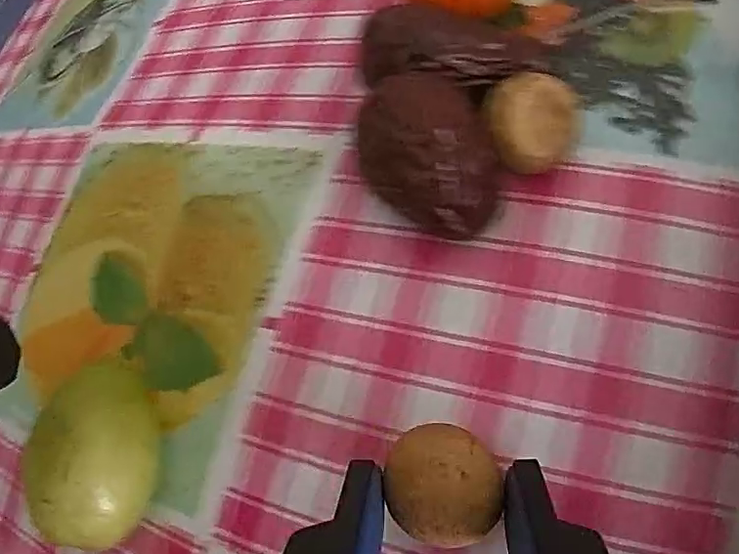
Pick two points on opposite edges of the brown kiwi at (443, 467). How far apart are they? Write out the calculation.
Real size ~ 2.6 cm
Opposite edges: (443, 423), (443, 547)
Apparent size = 547 - 423 = 124 px
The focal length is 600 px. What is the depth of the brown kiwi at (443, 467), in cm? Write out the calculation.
Distance = focal length * real size / apparent size = 600 * 2.6 / 124 = 12.6 cm
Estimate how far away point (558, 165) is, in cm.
15.8
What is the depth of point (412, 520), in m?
0.117
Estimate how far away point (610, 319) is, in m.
0.141
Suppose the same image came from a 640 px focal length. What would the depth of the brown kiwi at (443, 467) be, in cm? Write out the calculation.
Distance = focal length * real size / apparent size = 640 * 2.6 / 124 = 13.4 cm
